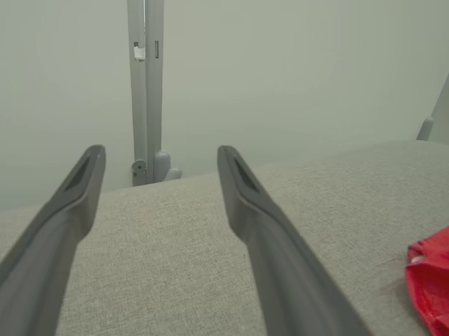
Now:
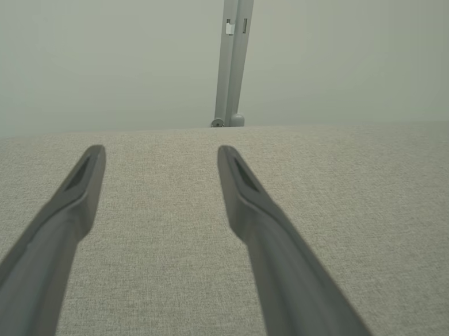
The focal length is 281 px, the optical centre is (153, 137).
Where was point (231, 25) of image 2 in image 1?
[140, 49]
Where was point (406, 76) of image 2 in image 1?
[328, 94]
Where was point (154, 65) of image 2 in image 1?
[48, 103]
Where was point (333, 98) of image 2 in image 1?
[261, 123]
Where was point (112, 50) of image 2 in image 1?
out of view
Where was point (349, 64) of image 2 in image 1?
[273, 86]
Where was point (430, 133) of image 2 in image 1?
[383, 168]
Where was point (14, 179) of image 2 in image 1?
out of view
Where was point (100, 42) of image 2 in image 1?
out of view
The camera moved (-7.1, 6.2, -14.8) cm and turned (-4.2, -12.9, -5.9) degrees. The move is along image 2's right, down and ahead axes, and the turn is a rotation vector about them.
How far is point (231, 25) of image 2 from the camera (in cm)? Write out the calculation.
In image 1: (140, 49)
Lens distortion: small
With the camera's turn undone = (140, 49) rotated by (4.2, 12.9, 5.9) degrees = (215, 26)
Parallax in x = 215 - 231 = -16 px
Pixels from centre = 215 - 153 = 62 px
Depth = (focal length * move right - pixels from centre * move ahead) / parallax = (281 * (-7.1) - 62 * (-14.8)) / (-16) = (-1995.1 - (-917.6)) / (-16) = -1077.5 / (-16) = 67.3 cm
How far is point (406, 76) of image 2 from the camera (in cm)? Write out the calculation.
In image 1: (328, 94)
Lens distortion: too large to triangulate
Estimated depth ≈ 75.9 cm
